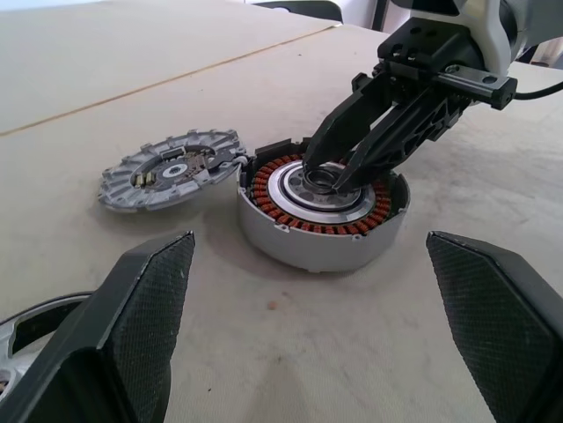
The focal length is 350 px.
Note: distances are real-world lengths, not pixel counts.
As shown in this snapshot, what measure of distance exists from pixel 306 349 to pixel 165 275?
8.3cm

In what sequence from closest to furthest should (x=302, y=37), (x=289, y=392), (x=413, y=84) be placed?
(x=289, y=392)
(x=413, y=84)
(x=302, y=37)

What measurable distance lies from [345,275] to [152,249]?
0.11 meters

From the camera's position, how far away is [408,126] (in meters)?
0.18

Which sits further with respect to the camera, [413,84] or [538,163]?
[538,163]

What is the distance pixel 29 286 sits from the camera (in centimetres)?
15.9

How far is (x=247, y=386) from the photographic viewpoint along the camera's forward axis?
0.424ft

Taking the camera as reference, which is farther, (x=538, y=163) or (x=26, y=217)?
(x=538, y=163)

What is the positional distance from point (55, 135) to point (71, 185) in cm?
7.2

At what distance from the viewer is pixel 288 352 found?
14.1cm

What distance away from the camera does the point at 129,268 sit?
0.07 meters

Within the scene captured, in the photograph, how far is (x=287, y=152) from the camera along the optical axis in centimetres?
21.3

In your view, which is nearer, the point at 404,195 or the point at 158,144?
the point at 404,195

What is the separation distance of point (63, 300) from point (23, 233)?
71mm

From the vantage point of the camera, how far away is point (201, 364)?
0.445ft

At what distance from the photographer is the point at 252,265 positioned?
0.571 ft

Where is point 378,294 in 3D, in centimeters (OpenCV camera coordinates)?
(4.6, 3.9, 16.8)

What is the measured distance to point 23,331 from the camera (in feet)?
0.42

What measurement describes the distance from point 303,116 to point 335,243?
0.18 m

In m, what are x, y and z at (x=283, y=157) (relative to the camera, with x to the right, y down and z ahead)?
(0.001, -0.034, 0.211)

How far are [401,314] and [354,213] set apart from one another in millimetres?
52

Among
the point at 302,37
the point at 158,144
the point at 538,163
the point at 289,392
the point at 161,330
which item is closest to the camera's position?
the point at 161,330

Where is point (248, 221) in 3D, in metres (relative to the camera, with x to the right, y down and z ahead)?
(-0.017, 0.004, 0.176)
